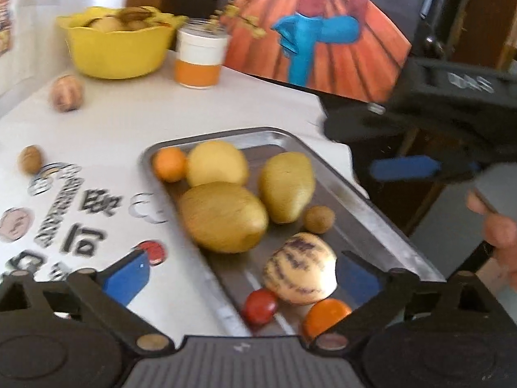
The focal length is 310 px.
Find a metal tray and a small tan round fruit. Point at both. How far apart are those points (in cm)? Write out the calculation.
Metal tray: at (362, 231), depth ~ 29.1 cm
Small tan round fruit: at (318, 218), depth ~ 27.0 cm
Offset in the image plane ~ 5.5 cm
Depth offset = 29.1 - 27.0 = 2.1 cm
Total distance = sqrt(offset in the image plane**2 + depth offset**2) = sqrt(5.5**2 + 2.1**2) = 5.9 cm
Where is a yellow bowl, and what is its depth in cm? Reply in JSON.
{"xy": [115, 54], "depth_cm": 39.6}
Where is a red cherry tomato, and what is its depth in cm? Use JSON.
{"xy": [261, 303], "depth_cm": 19.3}
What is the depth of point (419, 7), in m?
0.698
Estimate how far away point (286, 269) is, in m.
0.198
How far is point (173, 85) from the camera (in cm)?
47.6
